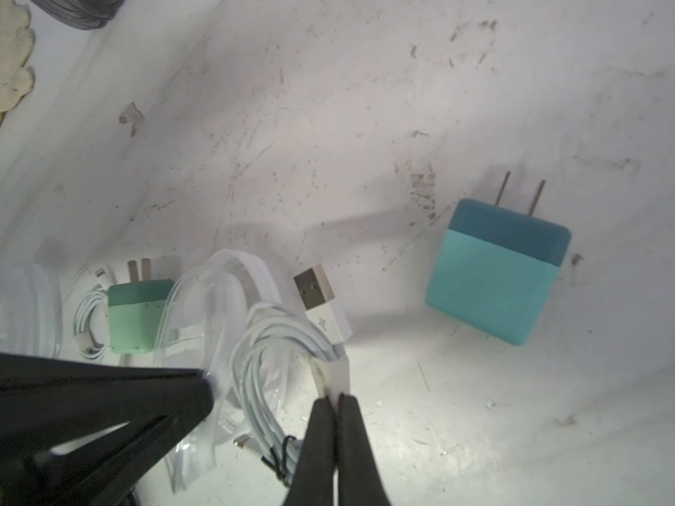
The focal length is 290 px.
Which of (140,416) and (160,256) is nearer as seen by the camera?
(140,416)

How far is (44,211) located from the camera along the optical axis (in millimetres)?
300

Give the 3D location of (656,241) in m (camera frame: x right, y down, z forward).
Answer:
(0.125, -0.004, 0.116)

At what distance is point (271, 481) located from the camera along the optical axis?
18.1 cm

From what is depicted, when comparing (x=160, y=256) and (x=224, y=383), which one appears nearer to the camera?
(x=224, y=383)

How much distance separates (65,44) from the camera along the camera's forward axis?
0.971ft

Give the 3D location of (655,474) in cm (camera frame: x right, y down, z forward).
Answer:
(12.1, 7.9, 11.5)

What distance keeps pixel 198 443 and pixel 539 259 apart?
0.512ft

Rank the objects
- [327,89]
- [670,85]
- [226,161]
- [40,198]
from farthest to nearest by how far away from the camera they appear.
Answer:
[40,198] → [226,161] → [327,89] → [670,85]

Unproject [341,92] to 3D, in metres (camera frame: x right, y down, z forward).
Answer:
(0.002, -0.089, 0.172)

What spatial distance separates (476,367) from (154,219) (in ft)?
0.803

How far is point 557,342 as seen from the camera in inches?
5.01

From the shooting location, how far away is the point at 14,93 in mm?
325

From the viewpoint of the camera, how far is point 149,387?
0.362ft

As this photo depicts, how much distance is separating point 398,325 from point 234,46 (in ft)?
0.688

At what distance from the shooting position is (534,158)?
13.4 cm

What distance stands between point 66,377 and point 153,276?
5.50 inches

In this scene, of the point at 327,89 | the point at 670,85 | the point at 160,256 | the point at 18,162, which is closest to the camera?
the point at 670,85

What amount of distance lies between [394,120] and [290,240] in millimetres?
88

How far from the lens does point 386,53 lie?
16.2 cm

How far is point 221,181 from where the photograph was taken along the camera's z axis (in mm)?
206

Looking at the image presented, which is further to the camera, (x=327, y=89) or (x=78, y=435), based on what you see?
(x=327, y=89)

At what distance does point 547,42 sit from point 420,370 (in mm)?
155
